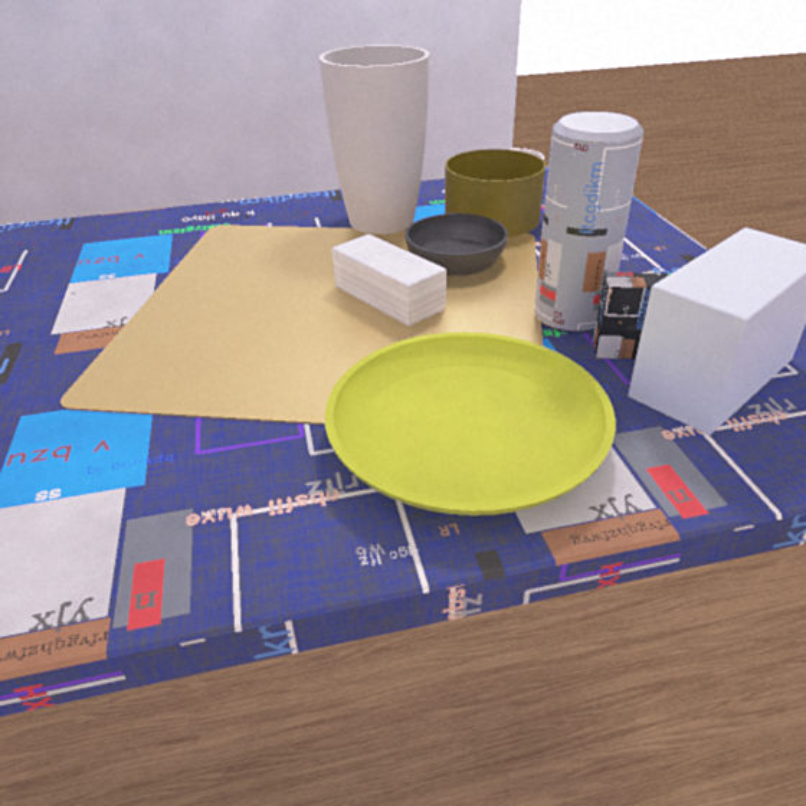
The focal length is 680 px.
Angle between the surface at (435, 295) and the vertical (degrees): 0
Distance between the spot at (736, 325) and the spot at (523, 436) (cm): 12.1
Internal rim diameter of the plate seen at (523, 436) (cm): 14.9
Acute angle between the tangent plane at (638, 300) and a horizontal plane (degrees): 90
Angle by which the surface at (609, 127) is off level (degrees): 2
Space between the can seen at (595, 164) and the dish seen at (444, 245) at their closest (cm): 5.9
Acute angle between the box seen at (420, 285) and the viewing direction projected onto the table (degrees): 40
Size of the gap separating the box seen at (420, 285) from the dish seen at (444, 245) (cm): 2.5
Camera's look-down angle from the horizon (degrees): 37
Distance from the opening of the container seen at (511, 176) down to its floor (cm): 4.2
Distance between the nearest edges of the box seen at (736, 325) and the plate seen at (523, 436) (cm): 2.6
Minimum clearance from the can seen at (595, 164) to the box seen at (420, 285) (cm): 6.4
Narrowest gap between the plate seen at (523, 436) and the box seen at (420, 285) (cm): 4.2
